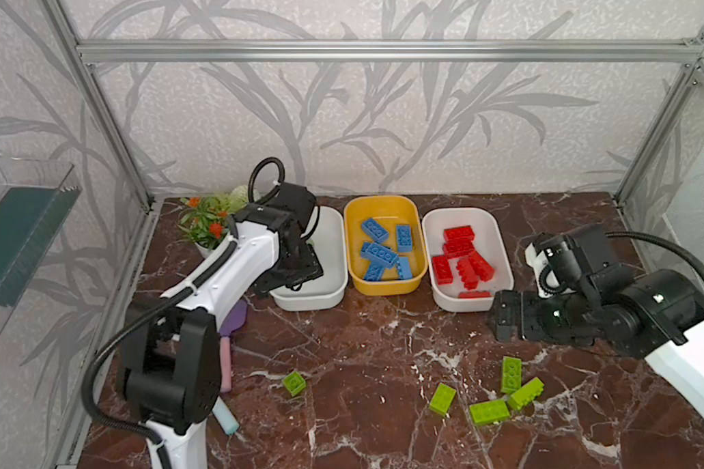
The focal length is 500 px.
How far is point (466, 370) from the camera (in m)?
0.947
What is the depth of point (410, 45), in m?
0.966
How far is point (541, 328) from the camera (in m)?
0.641
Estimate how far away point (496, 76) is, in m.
1.032
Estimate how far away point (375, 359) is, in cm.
96.3
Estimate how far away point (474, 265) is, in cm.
106.2
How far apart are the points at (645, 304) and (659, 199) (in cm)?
81.2
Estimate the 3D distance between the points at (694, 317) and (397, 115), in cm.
75.6
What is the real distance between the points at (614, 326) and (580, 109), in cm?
74.3
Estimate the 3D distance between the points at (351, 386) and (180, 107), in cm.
68.1
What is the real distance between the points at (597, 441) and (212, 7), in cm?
102.3
